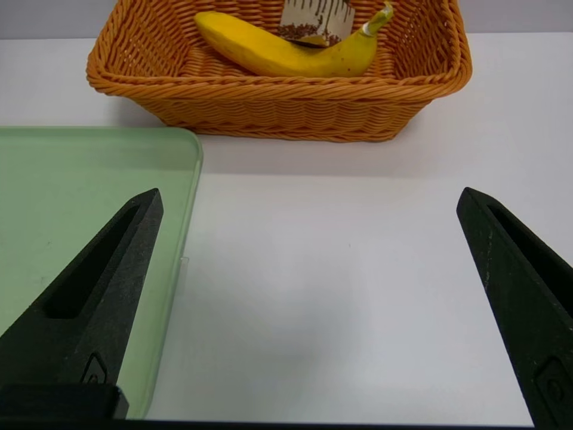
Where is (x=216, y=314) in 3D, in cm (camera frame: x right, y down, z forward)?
(-5.0, 7.1, 27.5)

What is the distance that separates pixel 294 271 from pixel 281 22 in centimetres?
24.5

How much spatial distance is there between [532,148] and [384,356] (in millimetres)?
240

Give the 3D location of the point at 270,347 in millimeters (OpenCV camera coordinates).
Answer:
(-11, 90, 260)

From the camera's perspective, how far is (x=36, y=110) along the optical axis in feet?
1.329

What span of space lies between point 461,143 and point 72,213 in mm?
350

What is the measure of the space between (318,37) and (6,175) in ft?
1.020

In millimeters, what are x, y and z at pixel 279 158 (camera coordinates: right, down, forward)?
(-7, -51, 355)

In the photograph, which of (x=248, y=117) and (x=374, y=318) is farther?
(x=248, y=117)

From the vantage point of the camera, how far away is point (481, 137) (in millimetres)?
363

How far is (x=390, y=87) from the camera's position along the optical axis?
0.272 metres

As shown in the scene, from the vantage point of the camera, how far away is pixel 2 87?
42.9 centimetres

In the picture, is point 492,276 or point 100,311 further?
point 492,276

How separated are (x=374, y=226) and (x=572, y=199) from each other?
165mm

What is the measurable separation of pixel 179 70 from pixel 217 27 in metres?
0.065

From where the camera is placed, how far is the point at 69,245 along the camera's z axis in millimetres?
307

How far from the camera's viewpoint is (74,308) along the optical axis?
84mm

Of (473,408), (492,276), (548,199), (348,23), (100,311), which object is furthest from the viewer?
(348,23)

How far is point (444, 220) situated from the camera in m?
0.314

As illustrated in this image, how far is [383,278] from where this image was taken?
0.287m

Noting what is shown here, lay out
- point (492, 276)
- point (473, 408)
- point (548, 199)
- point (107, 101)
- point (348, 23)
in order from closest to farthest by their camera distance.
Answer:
point (492, 276) < point (473, 408) < point (548, 199) < point (348, 23) < point (107, 101)

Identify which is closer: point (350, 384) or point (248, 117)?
point (350, 384)

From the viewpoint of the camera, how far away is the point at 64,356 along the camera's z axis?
0.066 m
